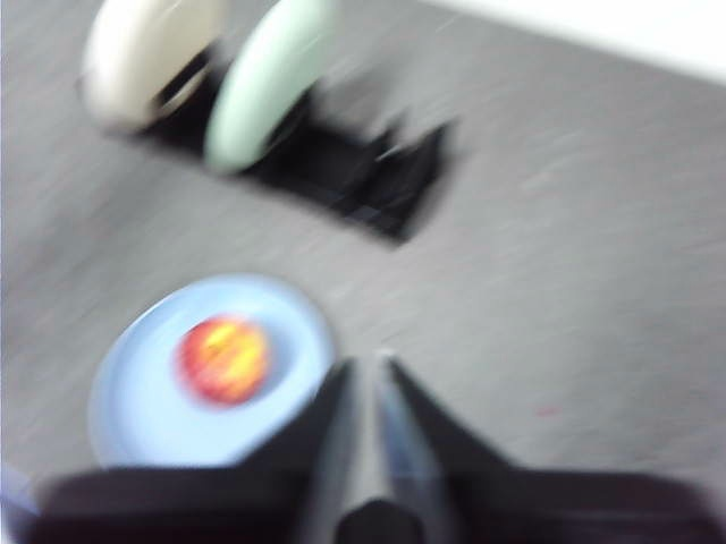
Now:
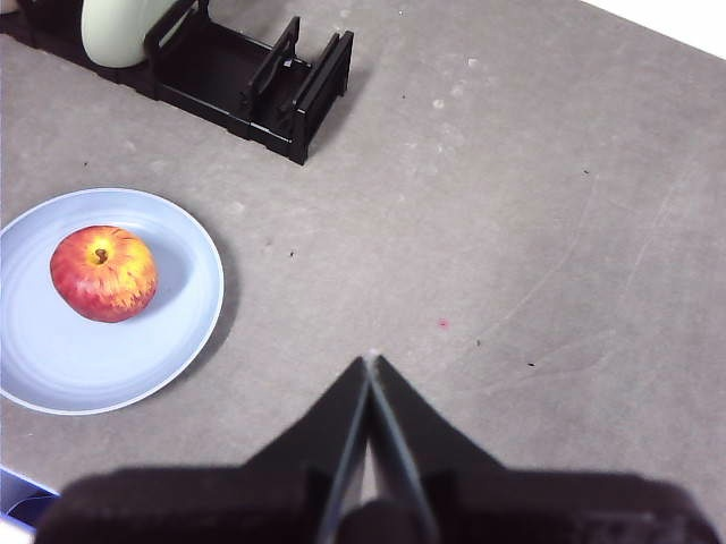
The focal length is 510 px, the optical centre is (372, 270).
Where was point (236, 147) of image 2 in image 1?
[339, 234]
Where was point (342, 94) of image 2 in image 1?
[437, 177]
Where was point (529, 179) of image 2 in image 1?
[634, 255]
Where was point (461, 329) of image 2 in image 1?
[567, 417]
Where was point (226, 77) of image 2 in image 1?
[329, 171]
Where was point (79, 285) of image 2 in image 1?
[203, 373]
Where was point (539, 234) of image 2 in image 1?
[649, 313]
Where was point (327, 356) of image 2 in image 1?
hidden
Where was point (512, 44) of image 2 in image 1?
[607, 118]
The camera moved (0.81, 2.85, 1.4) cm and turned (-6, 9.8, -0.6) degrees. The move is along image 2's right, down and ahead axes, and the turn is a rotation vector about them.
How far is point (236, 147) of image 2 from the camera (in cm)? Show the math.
In image 1: (339, 234)
Lens distortion: small
With the camera's turn undone = (339, 234) rotated by (6, -9.8, 0.6) degrees = (249, 177)
Parallax in y = 177 - 147 = 30 px
Pixels from centre = 177 - 270 = -93 px
Depth = (focal length * move down - pixels from centre * move ahead) / parallax = (510 * 2.85 - (-93) * 1.4) / 30 = (1453.5 - (-130.2)) / 30 = 1583.7 / 30 = 52.8 cm
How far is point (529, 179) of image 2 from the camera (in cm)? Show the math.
In image 1: (634, 255)
Lens distortion: small
With the camera's turn undone = (634, 255) rotated by (6, -9.8, 0.6) degrees = (534, 206)
Parallax in y = 206 - 179 = 27 px
Pixels from centre = 206 - 270 = -64 px
Depth = (focal length * move down - pixels from centre * move ahead) / parallax = (510 * 2.85 - (-64) * 1.4) / 27 = (1453.5 - (-89.6)) / 27 = 1543.1 / 27 = 57.2 cm
